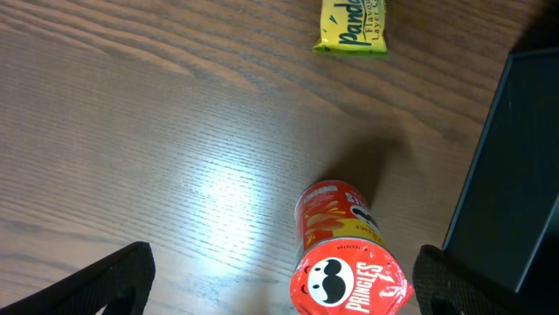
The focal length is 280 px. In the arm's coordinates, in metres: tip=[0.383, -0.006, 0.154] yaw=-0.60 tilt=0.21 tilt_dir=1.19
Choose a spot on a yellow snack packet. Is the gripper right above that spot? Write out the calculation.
Yellow snack packet: at (352, 17)
Where the gripper would land: (289, 149)
Offset right in the picture: about 0.045 m
Offset up in the picture: about 0.103 m
Picture right, in the arm's axes = (cos(yaw), sin(yaw)) = (cos(-0.60), sin(-0.60)) = (0.825, -0.565)
Picture up, in the arm's axes = (-sin(yaw), cos(yaw)) = (0.565, 0.825)
Move = offset right * picture right + offset up * picture up = 0.045 * (0.825, -0.565) + 0.103 * (0.565, 0.825) = (0.095, 0.060) m
New position = tip + move = (0.383, -0.006) + (0.095, 0.060) = (0.478, 0.054) m
Distance to move = sqrt(0.095^2 + 0.060^2) = 0.112 m
Lined up (within 0.02 m)? 0.112 >= 0.02, so no
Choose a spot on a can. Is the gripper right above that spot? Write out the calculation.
Can: at (348, 280)
Where the gripper would land: (289, 149)
Offset right in the picture: about 0.039 m
Offset up in the picture: about -0.061 m
Picture right, in the arm's axes = (cos(yaw), sin(yaw)) = (cos(-0.60), sin(-0.60)) = (0.825, -0.565)
Picture up, in the arm's axes = (-sin(yaw), cos(yaw)) = (0.565, 0.825)
Move = offset right * picture right + offset up * picture up = 0.039 * (0.825, -0.565) + (-0.061) * (0.565, 0.825) = (-0.002, -0.072) m
New position = tip + move = (0.383, -0.006) + (-0.002, -0.072) = (0.381, -0.078) m
Distance to move = sqrt((-0.002)^2 + (-0.072)^2) = 0.072 m
Lined up (within 0.02 m)? 0.072 >= 0.02, so no
